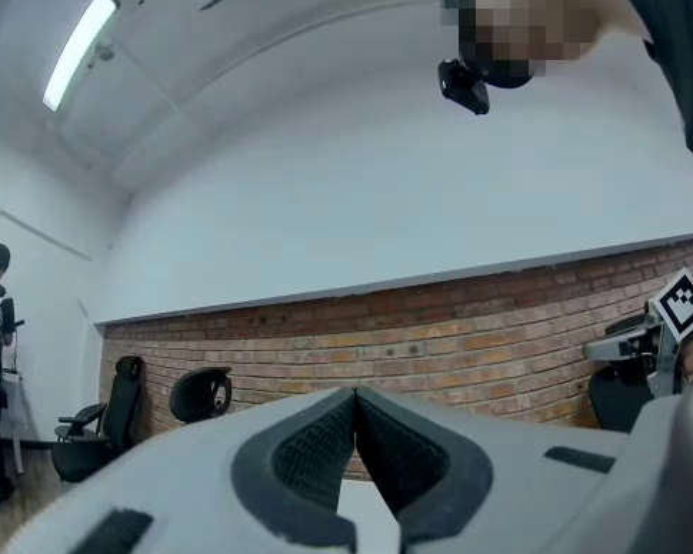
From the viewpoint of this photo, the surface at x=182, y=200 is 125.6 cm away.
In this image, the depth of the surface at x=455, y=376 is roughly 63.7 cm.
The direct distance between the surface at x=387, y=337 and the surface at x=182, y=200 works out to 157.1 cm.
